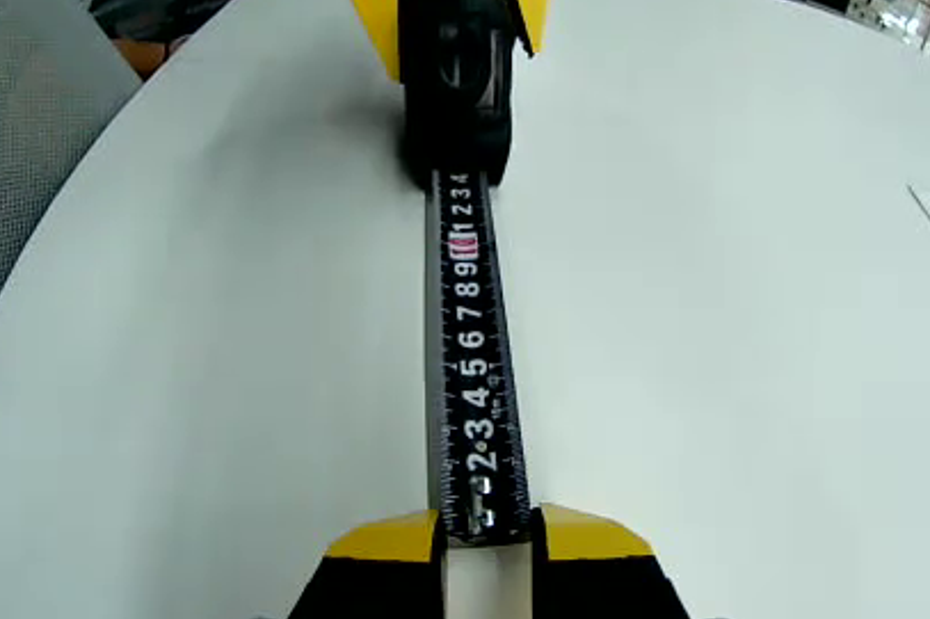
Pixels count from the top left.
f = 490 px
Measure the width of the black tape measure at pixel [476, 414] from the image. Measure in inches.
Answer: 0.9 inches
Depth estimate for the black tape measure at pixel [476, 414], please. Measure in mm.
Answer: 130 millimetres
